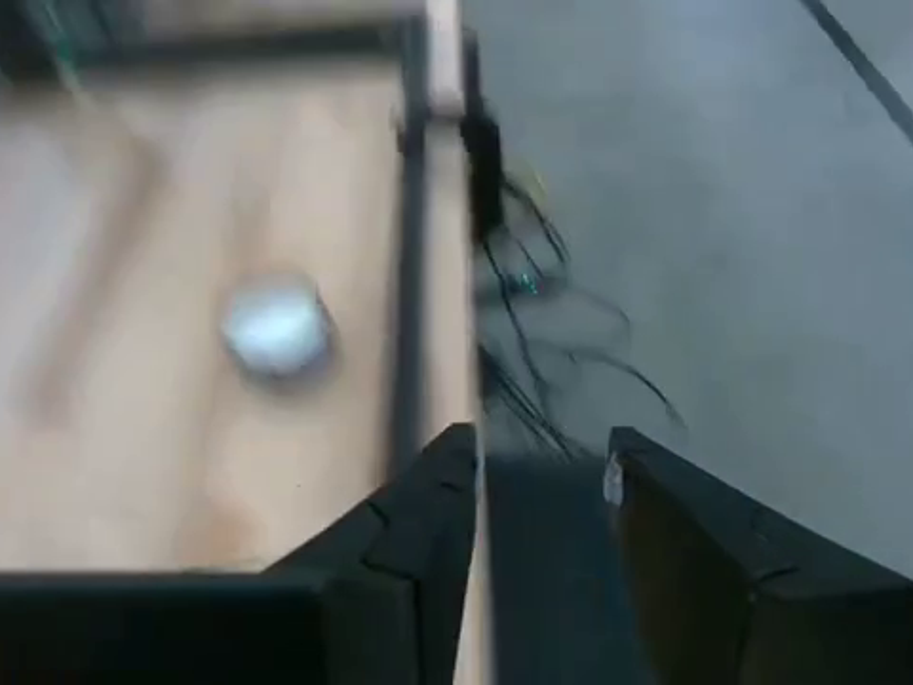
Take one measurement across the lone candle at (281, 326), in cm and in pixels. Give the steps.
Physical size ≈ 5.7 cm
Edge pixels: (229, 351), (324, 307)
Size in the image = √((324 - 229)² + (351 - 307)²) = 105 px
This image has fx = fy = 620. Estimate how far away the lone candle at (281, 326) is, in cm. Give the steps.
Distance from the camera = focal length × physical size / size in the image = 620 × 5.7 / 105 = 33.7 cm
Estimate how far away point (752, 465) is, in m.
1.264
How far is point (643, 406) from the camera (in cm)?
134.8
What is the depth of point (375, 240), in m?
0.436
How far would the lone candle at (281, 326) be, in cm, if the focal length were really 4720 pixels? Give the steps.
Distance from the camera = focal length × physical size / size in the image = 4720 × 5.7 / 105 = 256.2 cm
